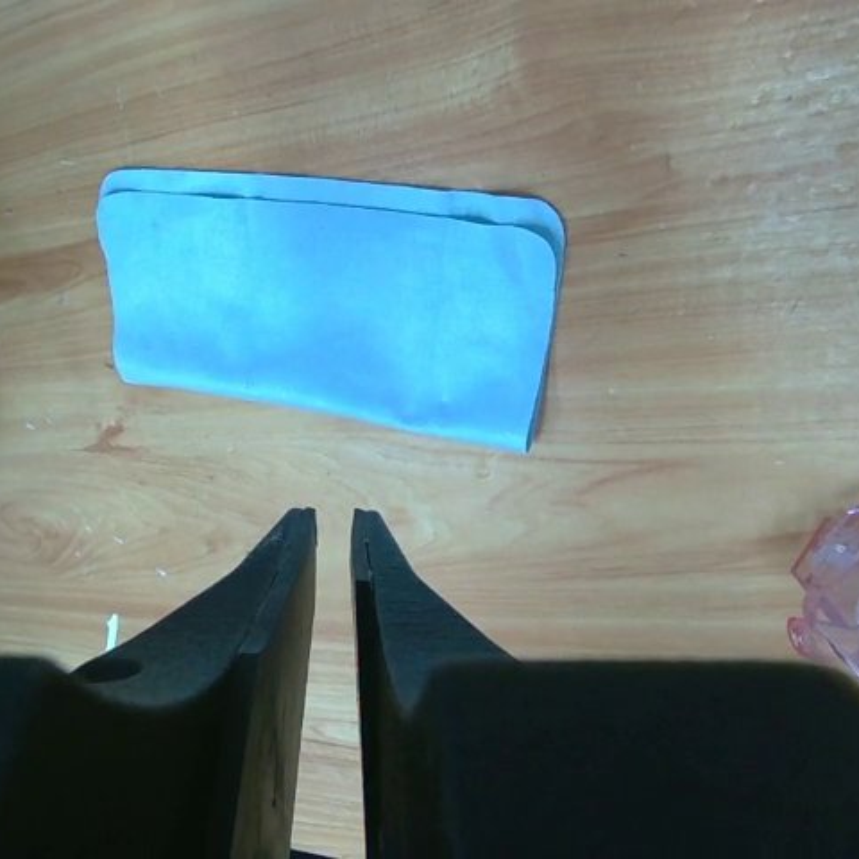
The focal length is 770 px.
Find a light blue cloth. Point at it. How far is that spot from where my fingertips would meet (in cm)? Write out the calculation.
Where the fingertips would meet: at (332, 526), depth ≈ 14.9 cm
Light blue cloth: at (335, 296), depth ≈ 22.1 cm
Forward = object depth - fingertip depth = 22.1 - 14.9 = 7.2 cm
Right of the fingertips ≈ -0.2 cm
Down from the fingertips ≈ -5.6 cm
Total distance = √(forward² + right² + down²) = √(7.2² + (-0.2)² + (-5.6)²) = 9.1 cm
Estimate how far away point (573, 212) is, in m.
0.189
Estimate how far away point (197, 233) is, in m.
0.229
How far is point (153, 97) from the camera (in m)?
0.217
